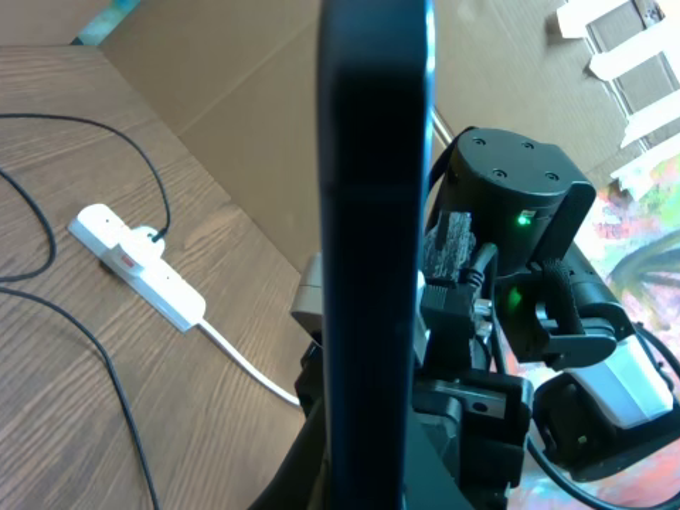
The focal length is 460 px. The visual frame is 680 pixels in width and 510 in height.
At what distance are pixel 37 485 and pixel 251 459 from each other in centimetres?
26.8

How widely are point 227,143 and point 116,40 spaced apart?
271 millimetres

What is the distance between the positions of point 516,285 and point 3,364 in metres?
0.466

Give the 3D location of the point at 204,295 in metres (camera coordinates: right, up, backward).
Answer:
(-0.213, -0.064, -0.744)

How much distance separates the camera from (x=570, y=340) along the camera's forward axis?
0.245 metres

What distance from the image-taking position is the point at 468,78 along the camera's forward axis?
2.817 feet

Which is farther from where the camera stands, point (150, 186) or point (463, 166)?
point (150, 186)

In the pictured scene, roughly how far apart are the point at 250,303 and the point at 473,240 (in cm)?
69.5

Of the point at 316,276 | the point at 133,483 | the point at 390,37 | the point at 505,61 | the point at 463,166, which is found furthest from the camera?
the point at 505,61

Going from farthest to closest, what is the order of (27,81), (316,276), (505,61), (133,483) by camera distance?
(505,61) > (27,81) > (133,483) > (316,276)

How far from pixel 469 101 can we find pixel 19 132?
0.728 meters

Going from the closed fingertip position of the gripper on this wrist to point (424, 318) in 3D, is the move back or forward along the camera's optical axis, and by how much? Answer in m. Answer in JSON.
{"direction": "forward", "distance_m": 0.058}

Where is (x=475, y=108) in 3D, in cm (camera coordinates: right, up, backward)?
(26.4, 28.5, -87.9)

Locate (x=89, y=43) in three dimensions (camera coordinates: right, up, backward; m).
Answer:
(-0.463, 0.394, -0.880)

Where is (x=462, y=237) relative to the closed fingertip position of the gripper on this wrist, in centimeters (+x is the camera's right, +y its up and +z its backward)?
(3.9, 4.0, -6.7)

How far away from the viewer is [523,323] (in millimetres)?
262

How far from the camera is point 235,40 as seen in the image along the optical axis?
870 mm

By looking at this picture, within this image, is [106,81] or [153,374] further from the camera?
[106,81]

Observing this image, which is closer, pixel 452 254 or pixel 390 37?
pixel 390 37

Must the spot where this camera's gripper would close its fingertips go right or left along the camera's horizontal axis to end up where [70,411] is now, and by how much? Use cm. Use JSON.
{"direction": "left", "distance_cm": 27.3}

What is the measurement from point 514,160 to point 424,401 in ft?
0.388

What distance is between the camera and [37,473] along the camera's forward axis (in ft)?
1.377

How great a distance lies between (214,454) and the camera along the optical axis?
0.584 meters

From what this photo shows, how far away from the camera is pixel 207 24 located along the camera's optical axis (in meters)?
0.865

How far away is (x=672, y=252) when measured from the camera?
97.4 centimetres

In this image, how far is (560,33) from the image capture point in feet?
2.676

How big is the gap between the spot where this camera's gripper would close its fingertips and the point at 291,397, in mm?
700
